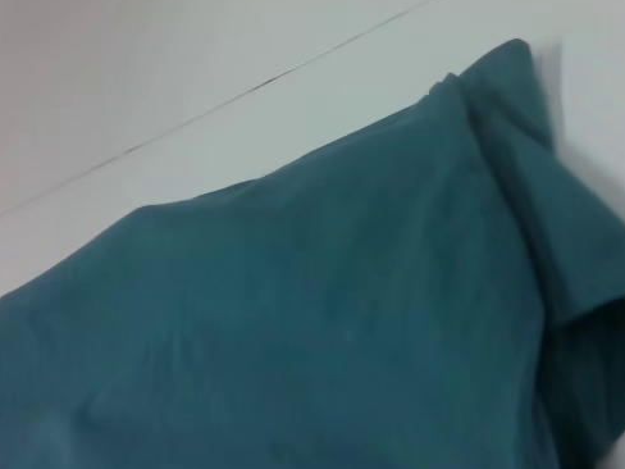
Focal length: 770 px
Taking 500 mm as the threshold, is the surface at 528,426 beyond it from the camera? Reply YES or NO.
NO.
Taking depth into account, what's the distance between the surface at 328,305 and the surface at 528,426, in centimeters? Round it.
That's roughly 9 cm.
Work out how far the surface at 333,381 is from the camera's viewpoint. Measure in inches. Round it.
Estimated at 11 in.
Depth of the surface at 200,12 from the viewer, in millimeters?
That's 547 mm.
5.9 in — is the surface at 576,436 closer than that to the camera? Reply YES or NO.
NO.
